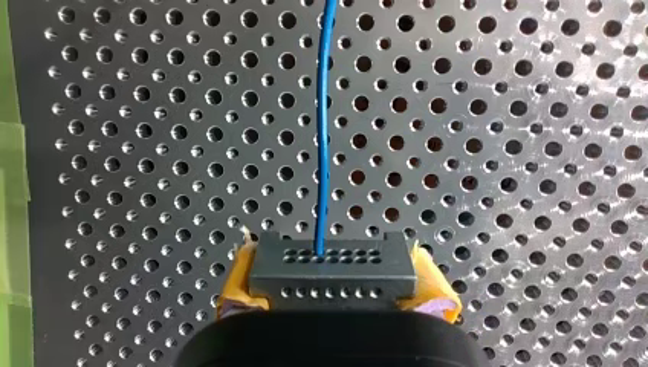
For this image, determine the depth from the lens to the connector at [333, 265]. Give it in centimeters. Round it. 11 cm.
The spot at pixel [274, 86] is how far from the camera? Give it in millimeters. 247 mm.
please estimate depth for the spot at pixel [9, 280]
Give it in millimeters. 288 mm.
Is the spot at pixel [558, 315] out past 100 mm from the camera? Yep.
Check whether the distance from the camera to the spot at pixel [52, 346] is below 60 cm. Yep.
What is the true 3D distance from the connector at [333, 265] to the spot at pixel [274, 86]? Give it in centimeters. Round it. 16 cm.
